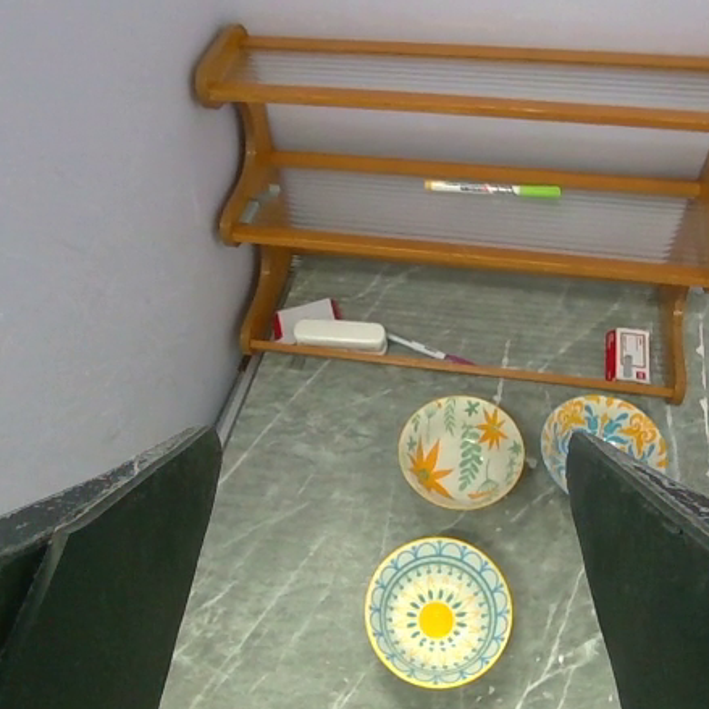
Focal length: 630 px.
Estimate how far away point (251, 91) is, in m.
0.563
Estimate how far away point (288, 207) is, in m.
0.777
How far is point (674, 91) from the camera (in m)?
0.567
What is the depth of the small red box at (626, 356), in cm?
69.0
